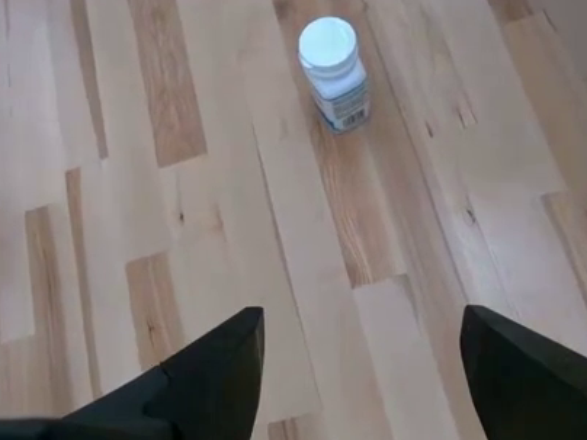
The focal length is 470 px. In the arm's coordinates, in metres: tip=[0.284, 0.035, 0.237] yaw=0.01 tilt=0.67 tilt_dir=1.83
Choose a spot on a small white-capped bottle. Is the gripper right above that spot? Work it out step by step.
Small white-capped bottle: at (333, 67)
Spot straight below the gripper: (399, 370)
Gap right in the image ≈ -0.033 m
Gap up in the image ≈ 0.194 m
Image right, in the arm's axes = (cos(yaw), sin(yaw)) = (cos(0.01), sin(0.01)) = (1.000, 0.010)
Image up, in the arm's axes = (-sin(yaw), cos(yaw)) = (-0.010, 1.000)
Move = gap right · image right + gap up · image up = -0.033 · (1.000, 0.010) + 0.194 · (-0.010, 1.000) = (-0.035, 0.194) m
Goal = tip + move = (0.284, 0.035) + (-0.035, 0.194) = (0.249, 0.229) m
Length of the move = √((-0.035)² + 0.194²) = 0.197 m
Lined up (within 0.02 m)? 0.197 ≥ 0.02, so no
